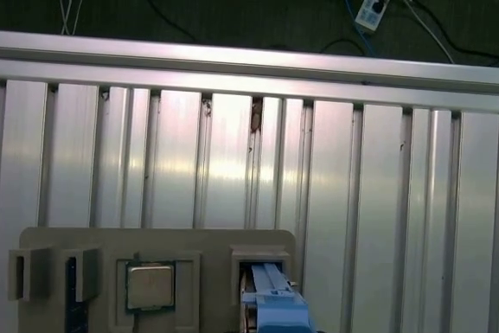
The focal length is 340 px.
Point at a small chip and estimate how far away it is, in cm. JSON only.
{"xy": [149, 280], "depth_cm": 24.7}
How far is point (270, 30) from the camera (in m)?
1.105
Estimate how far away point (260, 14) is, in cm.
110.5
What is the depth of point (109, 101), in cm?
26.8
